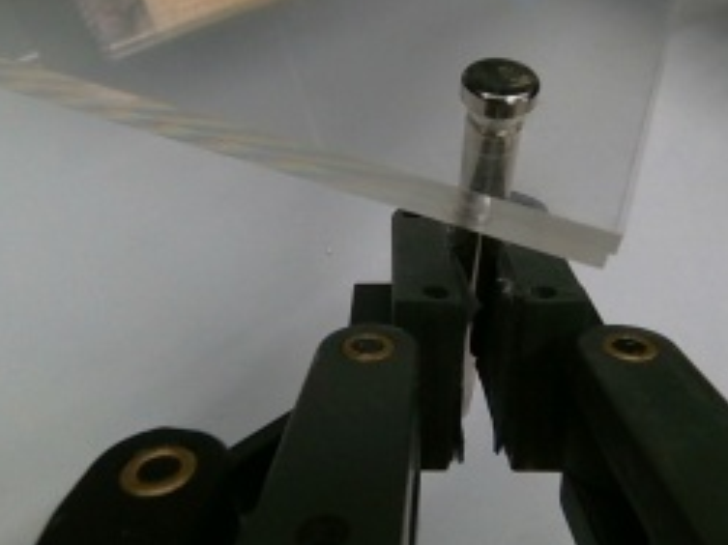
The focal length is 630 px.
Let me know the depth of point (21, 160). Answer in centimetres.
15.9
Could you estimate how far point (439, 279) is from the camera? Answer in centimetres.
8.5
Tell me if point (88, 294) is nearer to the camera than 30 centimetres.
Yes
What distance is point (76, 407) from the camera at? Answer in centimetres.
13.1
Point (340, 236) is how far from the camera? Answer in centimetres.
16.3
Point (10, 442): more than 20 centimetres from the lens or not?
No
